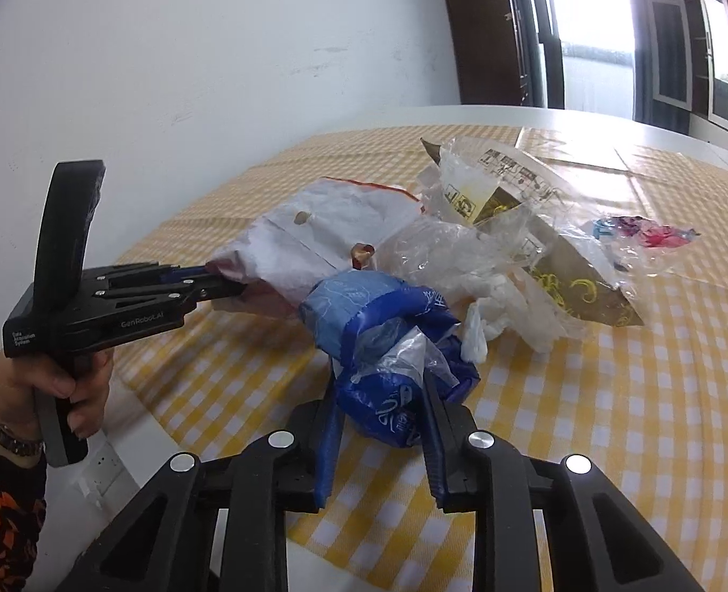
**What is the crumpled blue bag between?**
The crumpled blue bag is between the two black jaws of the gripper in front.

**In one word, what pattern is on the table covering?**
Checked

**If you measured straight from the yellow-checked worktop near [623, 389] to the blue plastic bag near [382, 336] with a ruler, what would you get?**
144 millimetres

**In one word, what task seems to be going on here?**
Tidying

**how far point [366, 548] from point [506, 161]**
213 millimetres

